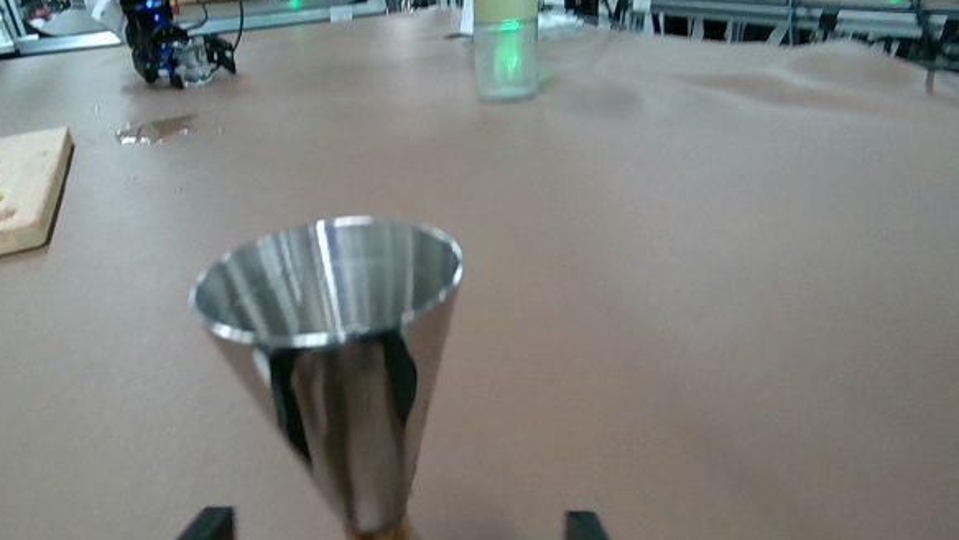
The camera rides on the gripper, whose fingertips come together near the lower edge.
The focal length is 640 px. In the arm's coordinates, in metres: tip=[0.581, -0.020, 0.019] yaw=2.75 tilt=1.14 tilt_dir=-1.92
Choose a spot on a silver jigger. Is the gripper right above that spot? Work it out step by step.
Silver jigger: at (342, 377)
Spot straight below the gripper: (401, 527)
Offset right in the image ≈ 0.002 m
Offset up in the image ≈ -0.034 m (measured in the arm's xy plane; from this camera angle, the point appears above the landing spot)
Image right, in the arm's axes = (cos(yaw), sin(yaw)) = (cos(2.75), sin(2.75)) = (-0.924, 0.382)
Image up, in the arm's axes = (-sin(yaw), cos(yaw)) = (-0.382, -0.924)
Move = offset right × image right + offset up × image up = 0.002 × (-0.924, 0.382) + (-0.034) × (-0.382, -0.924) = (0.011, 0.032) m
Goal = tip + move = (0.581, -0.020) + (0.011, 0.032) = (0.592, 0.012) m
Distance to move = √(0.011² + 0.032²) = 0.034 m
Lined up (within 0.02 m)? 0.034 ≥ 0.02, so no
